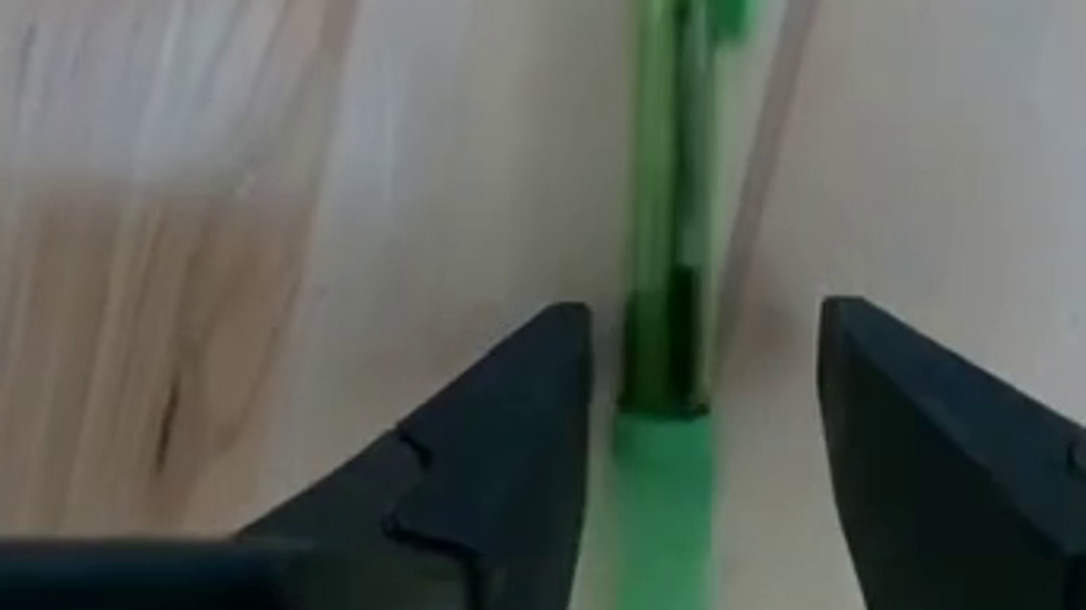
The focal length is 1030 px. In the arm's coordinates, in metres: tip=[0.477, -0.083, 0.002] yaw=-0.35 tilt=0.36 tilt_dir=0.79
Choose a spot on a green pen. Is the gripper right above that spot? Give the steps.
Green pen: pixel (684, 4)
Where the gripper would land: (711, 351)
Offset right in the picture ≈ -0.004 m
Offset up in the picture ≈ 0.036 m
Picture right, in the arm's axes = (cos(yaw), sin(yaw)) = (cos(-0.35), sin(-0.35)) = (0.939, -0.343)
Picture up, in the arm's axes = (-sin(yaw), cos(yaw)) = (0.343, 0.939)
Move = offset right × picture right + offset up × picture up = -0.004 × (0.939, -0.343) + 0.036 × (0.343, 0.939) = (0.009, 0.035) m
Goal = tip + move = (0.477, -0.083) + (0.009, 0.035) = (0.486, -0.048) m
Distance to move = √(0.009² + 0.035²) = 0.036 m
Lined up (within 0.02 m)? 0.036 ≥ 0.02, so no
